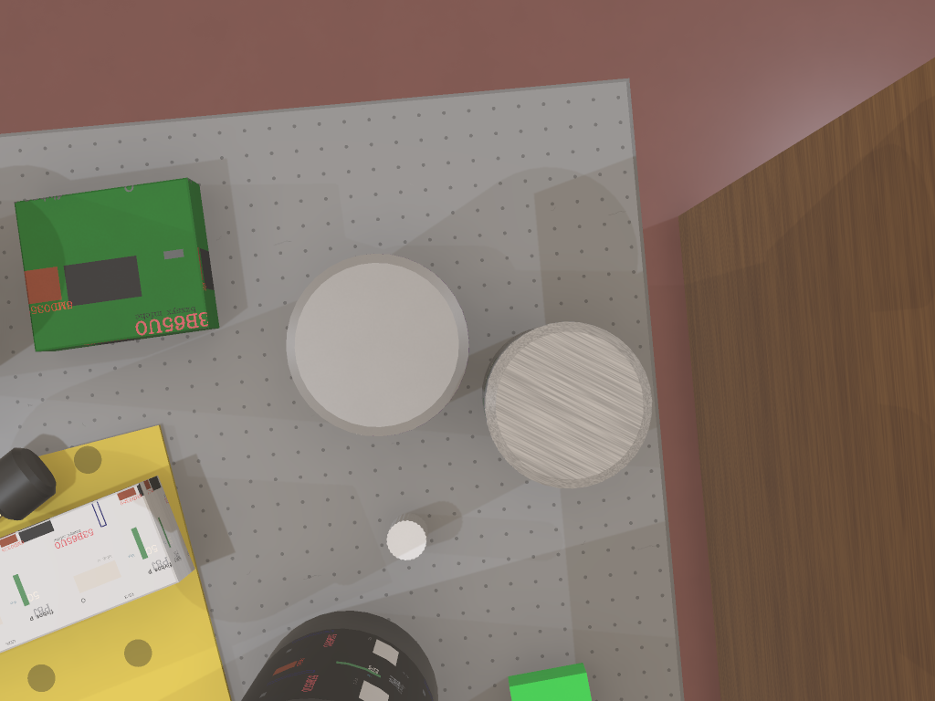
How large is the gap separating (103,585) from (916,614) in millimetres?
502

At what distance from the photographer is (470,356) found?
2.037ft

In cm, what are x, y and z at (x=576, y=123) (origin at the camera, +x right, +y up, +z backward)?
(5.3, 11.1, -62.0)

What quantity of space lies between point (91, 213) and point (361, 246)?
0.127 meters

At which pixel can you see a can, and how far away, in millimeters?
[377, 344], 511 millimeters

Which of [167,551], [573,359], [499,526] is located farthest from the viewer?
[499,526]

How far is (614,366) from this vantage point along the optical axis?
499mm

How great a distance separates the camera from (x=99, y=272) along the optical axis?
0.593 m

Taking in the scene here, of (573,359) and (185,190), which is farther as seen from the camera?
(185,190)

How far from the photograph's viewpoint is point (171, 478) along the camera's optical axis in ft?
2.027

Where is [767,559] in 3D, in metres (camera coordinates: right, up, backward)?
(0.285, -0.199, -1.209)

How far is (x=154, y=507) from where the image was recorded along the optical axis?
0.591m

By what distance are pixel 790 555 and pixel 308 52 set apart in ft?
2.712

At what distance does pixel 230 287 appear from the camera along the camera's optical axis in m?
0.621

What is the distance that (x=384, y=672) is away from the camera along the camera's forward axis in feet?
1.739

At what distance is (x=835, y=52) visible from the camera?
1.528 meters

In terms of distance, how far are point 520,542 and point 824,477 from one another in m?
0.442

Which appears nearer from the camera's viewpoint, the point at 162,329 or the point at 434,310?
the point at 434,310
